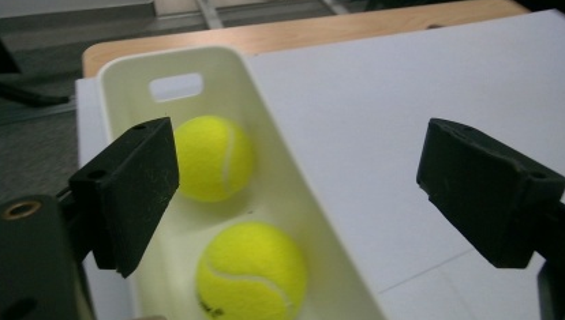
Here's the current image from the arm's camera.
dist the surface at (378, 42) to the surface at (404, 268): 32.7 centimeters
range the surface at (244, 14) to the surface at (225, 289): 189.3 centimeters
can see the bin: true
